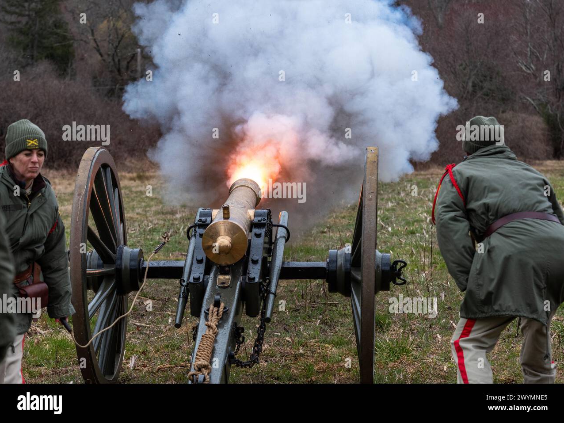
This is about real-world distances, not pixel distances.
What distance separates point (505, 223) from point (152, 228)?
7.94 meters

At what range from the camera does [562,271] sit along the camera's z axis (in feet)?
12.3

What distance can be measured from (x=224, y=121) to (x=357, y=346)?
3.64 m

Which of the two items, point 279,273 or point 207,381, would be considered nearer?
point 207,381

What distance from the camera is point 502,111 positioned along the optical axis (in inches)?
1098

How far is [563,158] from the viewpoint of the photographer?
974 inches

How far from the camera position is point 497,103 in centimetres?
2763

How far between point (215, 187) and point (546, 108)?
2207cm

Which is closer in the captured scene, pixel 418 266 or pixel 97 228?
pixel 97 228

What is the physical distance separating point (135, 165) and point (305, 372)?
53.6 ft

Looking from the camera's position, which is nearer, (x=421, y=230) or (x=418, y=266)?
(x=418, y=266)

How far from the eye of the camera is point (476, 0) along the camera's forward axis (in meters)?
30.6

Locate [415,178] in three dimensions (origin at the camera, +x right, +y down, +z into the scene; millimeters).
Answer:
(3417, -850, 17185)

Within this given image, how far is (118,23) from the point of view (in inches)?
1092

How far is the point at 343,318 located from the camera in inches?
249

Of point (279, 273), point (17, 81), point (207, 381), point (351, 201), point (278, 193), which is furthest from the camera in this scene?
point (17, 81)

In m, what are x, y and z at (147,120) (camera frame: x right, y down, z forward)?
(-1.58, -1.07, 7.88)

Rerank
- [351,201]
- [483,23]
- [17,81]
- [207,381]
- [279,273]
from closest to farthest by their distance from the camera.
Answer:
[207,381], [279,273], [351,201], [17,81], [483,23]

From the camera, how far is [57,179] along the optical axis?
59.8 ft

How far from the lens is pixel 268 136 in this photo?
7.10 m

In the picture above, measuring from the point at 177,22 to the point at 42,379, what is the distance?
4.08m

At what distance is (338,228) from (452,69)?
57.3 feet

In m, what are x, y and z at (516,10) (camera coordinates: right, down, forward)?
(10.66, -9.13, 30.41)
